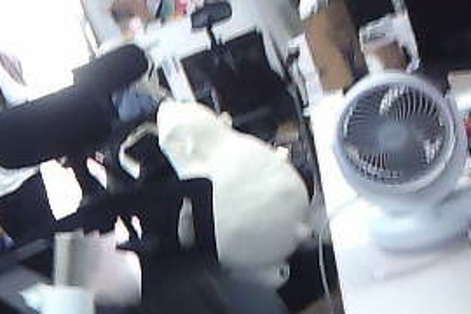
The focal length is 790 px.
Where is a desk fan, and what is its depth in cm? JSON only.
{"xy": [400, 129], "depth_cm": 139.9}
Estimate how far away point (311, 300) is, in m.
2.43
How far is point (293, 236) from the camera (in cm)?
235.4
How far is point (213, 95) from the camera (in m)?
4.72
